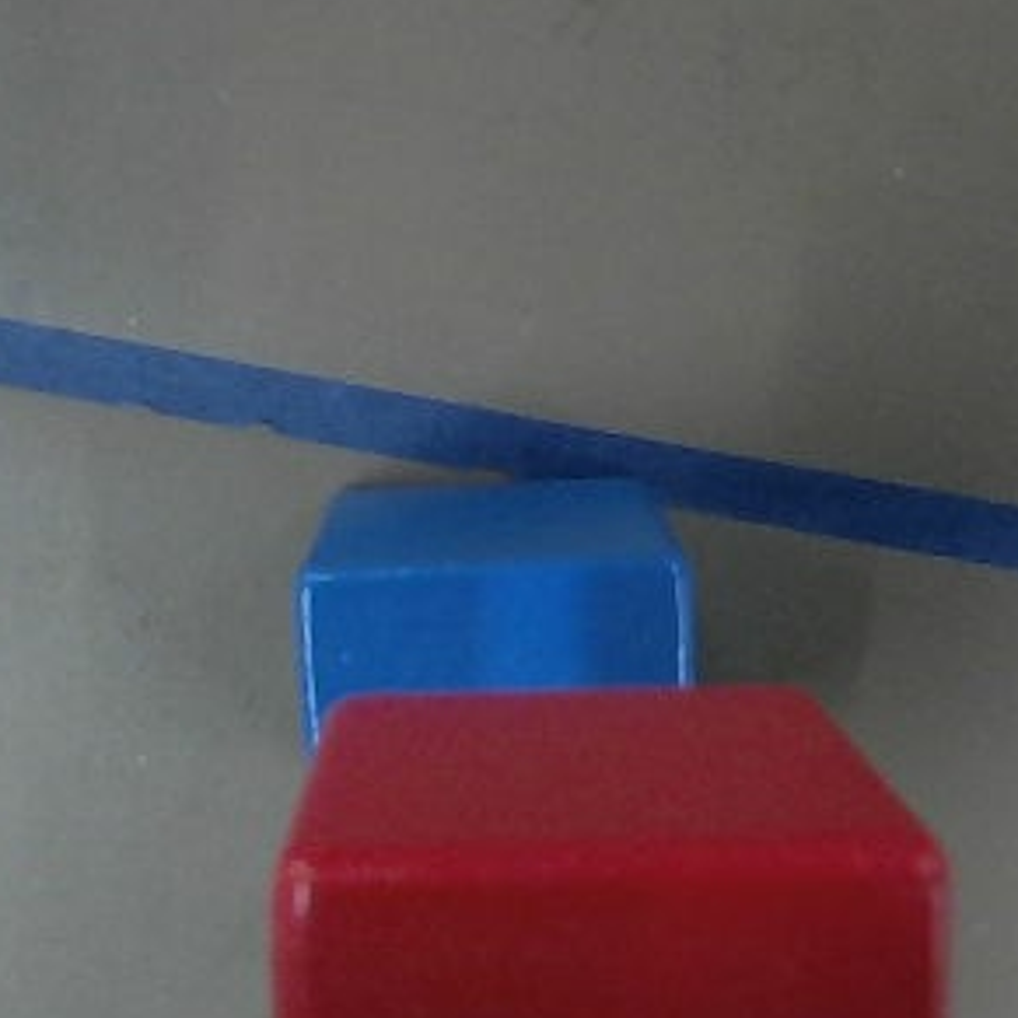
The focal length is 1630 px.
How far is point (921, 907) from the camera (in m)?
0.118
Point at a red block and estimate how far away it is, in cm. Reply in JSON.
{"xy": [610, 949], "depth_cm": 11.9}
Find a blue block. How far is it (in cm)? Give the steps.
Location: (432, 585)
Edge pixels: (300, 623), (683, 558)
Apparent size = √((683 - 300)² + (623 - 558)²) = 388 px
Actual size ≈ 4.8 cm
Distance = focal length · actual size / apparent size = 1630 · 4.8 / 388 = 20.2 cm
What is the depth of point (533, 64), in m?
0.234
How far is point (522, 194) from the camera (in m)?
0.238
